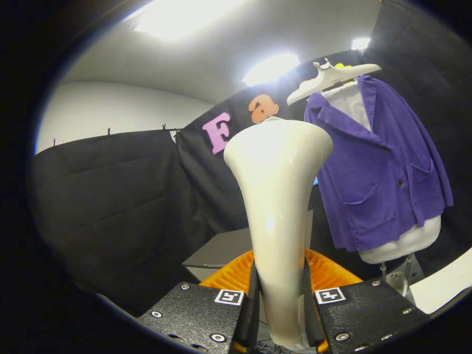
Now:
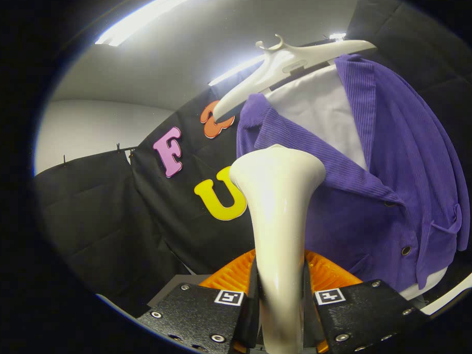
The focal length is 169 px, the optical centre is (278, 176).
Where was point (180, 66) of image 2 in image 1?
[217, 61]
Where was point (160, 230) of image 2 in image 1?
[198, 202]
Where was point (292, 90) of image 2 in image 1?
[335, 93]
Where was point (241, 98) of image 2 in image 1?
[307, 94]
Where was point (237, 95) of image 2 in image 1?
[302, 93]
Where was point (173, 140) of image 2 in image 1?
[223, 123]
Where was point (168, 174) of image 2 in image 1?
[215, 151]
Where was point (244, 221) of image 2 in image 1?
hidden
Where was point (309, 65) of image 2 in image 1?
[343, 80]
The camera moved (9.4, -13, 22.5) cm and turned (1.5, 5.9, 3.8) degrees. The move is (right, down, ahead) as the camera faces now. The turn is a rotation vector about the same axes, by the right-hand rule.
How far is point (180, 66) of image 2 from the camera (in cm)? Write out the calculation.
Same point in image 1: (217, 61)
Lens distortion: too large to triangulate
Depth ≈ 133.6 cm
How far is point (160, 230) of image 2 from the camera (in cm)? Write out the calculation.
Same point in image 1: (198, 202)
Lens distortion: too large to triangulate
Depth ≈ 92.7 cm
